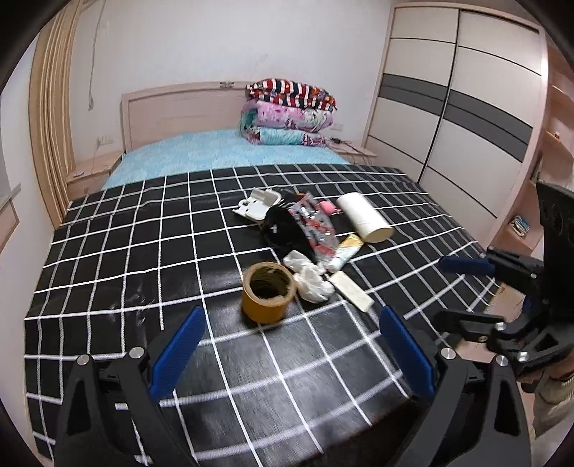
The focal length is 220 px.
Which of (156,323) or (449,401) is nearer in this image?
(449,401)

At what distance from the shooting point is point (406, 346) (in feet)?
0.255

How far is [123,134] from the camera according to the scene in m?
1.270

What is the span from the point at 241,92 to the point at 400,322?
1991mm

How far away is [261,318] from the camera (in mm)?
198

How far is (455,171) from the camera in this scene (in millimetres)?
1382

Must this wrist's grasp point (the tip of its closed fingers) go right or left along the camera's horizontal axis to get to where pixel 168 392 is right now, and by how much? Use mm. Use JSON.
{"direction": "left", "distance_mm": 48}

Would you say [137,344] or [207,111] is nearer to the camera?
[137,344]

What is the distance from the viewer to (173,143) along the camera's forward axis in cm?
137.6

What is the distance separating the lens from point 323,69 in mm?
1563

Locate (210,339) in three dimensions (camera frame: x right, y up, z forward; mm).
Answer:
(-77, -87, 182)

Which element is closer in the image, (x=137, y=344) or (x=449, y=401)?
(x=449, y=401)

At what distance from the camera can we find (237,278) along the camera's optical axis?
24.0 cm

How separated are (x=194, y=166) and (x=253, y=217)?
972 mm

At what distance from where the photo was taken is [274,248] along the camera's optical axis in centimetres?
28.5

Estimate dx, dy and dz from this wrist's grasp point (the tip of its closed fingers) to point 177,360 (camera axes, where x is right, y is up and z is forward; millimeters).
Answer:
(-48, -13, -57)

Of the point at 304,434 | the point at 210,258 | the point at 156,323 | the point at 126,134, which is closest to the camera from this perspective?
the point at 304,434

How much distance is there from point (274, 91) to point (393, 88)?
1.355m

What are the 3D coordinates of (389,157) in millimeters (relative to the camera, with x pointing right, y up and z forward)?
(1003, 916, 2012)

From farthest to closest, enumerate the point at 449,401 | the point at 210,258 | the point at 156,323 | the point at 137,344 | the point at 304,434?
the point at 210,258, the point at 156,323, the point at 137,344, the point at 304,434, the point at 449,401

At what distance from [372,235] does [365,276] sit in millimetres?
74

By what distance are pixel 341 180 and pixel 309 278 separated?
32.5 centimetres

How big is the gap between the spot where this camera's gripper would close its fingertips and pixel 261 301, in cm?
5.8

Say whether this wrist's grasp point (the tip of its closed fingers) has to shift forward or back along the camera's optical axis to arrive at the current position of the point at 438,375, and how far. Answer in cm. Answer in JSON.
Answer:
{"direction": "back", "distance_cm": 7.4}

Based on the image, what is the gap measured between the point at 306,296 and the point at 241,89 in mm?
1901

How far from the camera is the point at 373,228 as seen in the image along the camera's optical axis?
1.017ft

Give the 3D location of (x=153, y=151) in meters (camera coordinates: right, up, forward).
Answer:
(-1.010, 0.688, 1.257)
